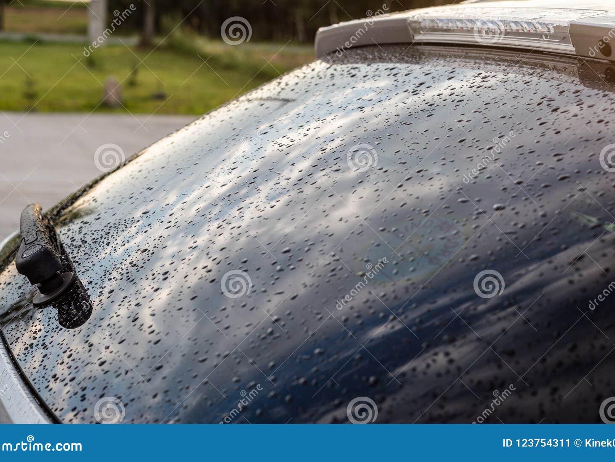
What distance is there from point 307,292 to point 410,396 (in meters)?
0.26

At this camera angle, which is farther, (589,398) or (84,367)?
(84,367)

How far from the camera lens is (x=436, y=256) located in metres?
1.13

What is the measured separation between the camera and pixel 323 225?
1.25m

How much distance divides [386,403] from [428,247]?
0.93 feet

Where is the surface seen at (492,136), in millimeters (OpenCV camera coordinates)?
(345, -176, 1262)

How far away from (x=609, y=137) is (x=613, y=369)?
16.0 inches

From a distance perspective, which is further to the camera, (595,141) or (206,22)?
(206,22)

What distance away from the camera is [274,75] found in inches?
860

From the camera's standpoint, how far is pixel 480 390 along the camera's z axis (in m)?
1.00

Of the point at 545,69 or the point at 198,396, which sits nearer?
the point at 198,396

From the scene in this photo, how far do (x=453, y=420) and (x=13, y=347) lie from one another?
893mm

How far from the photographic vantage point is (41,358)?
1269mm

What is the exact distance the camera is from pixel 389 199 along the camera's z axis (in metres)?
1.24

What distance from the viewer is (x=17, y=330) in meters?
1.41

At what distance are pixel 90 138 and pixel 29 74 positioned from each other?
10105 mm

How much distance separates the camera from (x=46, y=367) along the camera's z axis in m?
1.24

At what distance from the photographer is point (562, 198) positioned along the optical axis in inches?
44.1

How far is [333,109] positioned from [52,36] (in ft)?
112

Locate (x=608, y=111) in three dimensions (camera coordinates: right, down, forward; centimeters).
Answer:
(54, -21, 121)

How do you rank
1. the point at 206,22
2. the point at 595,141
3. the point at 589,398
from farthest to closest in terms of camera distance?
1. the point at 206,22
2. the point at 595,141
3. the point at 589,398

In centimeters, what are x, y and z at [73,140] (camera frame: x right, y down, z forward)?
(-361, -139, 1035)

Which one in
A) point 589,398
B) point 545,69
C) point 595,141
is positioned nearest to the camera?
point 589,398
